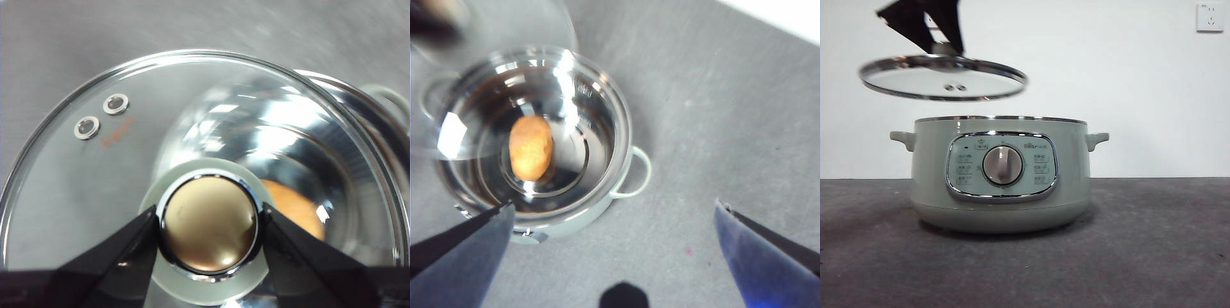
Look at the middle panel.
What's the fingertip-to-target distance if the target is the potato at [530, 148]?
approximately 0.271 metres
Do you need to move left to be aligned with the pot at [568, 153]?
yes
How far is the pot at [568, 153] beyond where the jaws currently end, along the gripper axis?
approximately 0.327 metres
